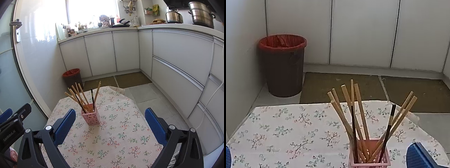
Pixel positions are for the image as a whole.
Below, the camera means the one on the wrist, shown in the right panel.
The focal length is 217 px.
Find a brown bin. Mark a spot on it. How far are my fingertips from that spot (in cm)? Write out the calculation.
Where the fingertips would meet: at (319, 142), depth ≈ 13.1 cm
Brown bin: at (282, 65), depth ≈ 110.4 cm
Ahead = object depth − fingertip depth = 110.4 − 13.1 = 97.3 cm
Right of the fingertips ≈ -19.2 cm
Down from the fingertips ≈ -13.8 cm
Straight-line distance = √(ahead² + right² + down²) = √(97.3² + (-19.2)² + (-13.8)²) = 100.1 cm
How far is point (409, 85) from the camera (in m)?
1.347
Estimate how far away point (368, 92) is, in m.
1.276
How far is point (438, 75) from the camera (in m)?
1.393
